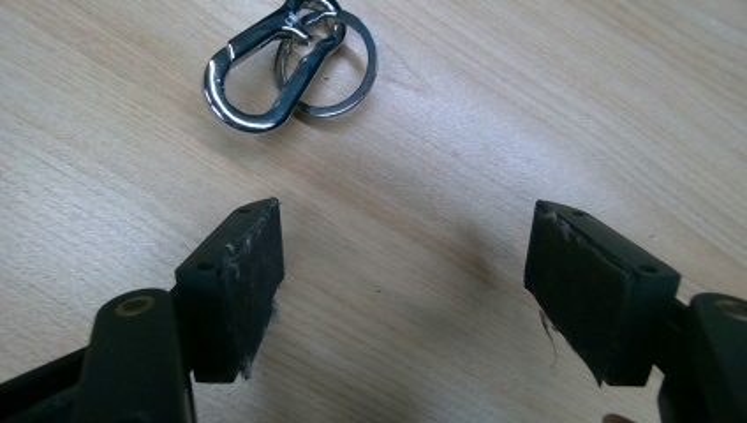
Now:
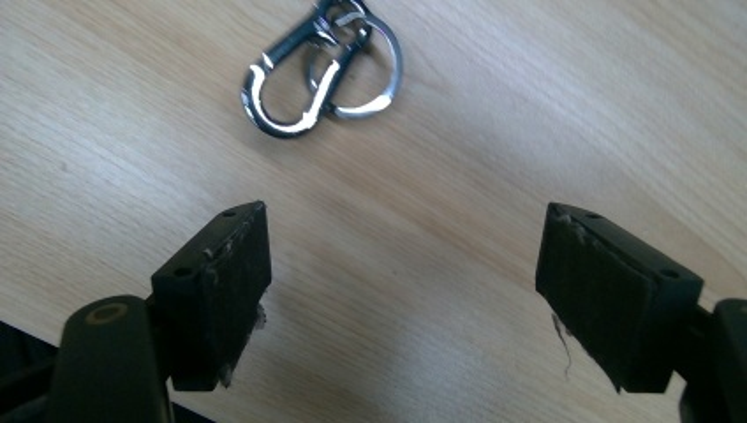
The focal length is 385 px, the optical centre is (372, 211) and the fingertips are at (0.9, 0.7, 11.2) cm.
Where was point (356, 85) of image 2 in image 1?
[329, 85]
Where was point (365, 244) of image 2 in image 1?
[343, 257]
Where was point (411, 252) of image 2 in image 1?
[395, 266]
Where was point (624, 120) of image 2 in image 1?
[612, 121]
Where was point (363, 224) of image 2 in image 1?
[341, 235]
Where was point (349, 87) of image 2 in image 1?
[322, 87]
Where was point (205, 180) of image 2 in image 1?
[161, 187]
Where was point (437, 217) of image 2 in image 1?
[423, 225]
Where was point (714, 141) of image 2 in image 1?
[708, 142]
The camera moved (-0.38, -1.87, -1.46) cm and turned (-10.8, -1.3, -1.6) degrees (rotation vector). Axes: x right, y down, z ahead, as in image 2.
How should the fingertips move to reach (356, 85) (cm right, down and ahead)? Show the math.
In image 1: (329, 85)
Lens distortion: small
Corrected for the turn = (329, 85) rotated by (10.8, 1.3, 1.6) degrees = (339, -2)
Disparity in y = -2 - 85 = -87 px
Pixels from centre = -2 - 211 = -213 px
Depth = (focal length * move down - pixels from centre * move ahead) / disparity = (385 * (-1.87) - (-213) * (-1.46)) / (-87) = (-719.95 - 310.98) / (-87) = -1030.93 / (-87) = 11.8 cm
Right of the camera = (x - centre x) * depth / focal length = (356 - 372) * 11.8 / 385 = -0.5 cm
Down from the camera = (y - centre y) * depth / focal length = (85 - 211) * 11.8 / 385 = -3.9 cm
Offset = (right, down, depth) - fingertips = (-0.5, -3.9, 11.8) - (0.9, 0.7, 11.2) = (-1.4, -4.6, 0.6) cm
Would closing now pinch that exact spot? no
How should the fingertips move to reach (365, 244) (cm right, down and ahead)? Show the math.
In image 1: (343, 257)
Lens distortion: small
Corrected for the turn = (343, 257) rotated by (10.8, 1.3, 1.6) degrees = (352, 183)
Disparity in y = 183 - 244 = -61 px
Pixels from centre = 183 - 211 = -28 px
Depth = (focal length * move down - pixels from centre * move ahead) / disparity = (385 * (-1.87) - (-28) * (-1.46)) / (-61) = (-719.95 - 40.88) / (-61) = -760.83 / (-61) = 12.5 cm
Right of the camera = (x - centre x) * depth / focal length = (365 - 372) * 12.5 / 385 = -0.2 cm
Down from the camera = (y - centre y) * depth / focal length = (244 - 211) * 12.5 / 385 = 1.1 cm
Offset = (right, down, depth) - fingertips = (-0.2, 1.1, 12.5) - (0.9, 0.7, 11.2) = (-1.1, 0.4, 1.3) cm
Would closing now pinch that exact spot? maybe
